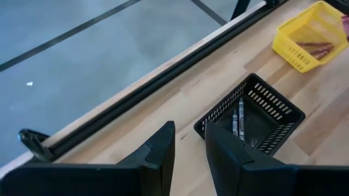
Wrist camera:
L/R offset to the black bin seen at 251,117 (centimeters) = 13 to the right
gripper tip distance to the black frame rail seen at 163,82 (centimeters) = 26
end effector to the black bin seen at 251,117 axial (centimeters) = 21
